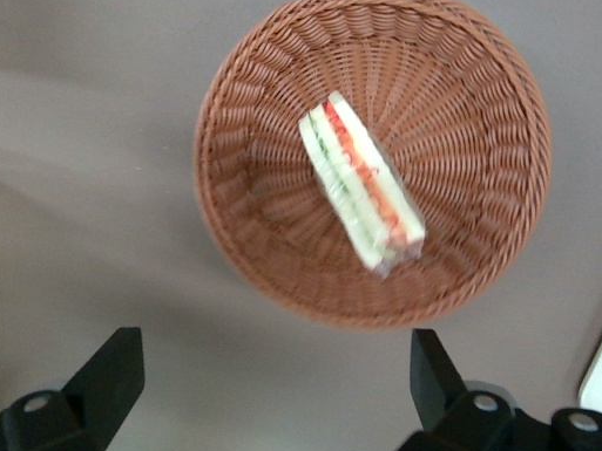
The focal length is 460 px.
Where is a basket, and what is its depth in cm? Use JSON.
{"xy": [244, 197], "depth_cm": 42.6}
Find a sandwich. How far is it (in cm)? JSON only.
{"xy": [360, 182], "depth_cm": 33.9}
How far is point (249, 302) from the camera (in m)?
0.47
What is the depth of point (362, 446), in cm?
50.8
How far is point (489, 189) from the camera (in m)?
0.41
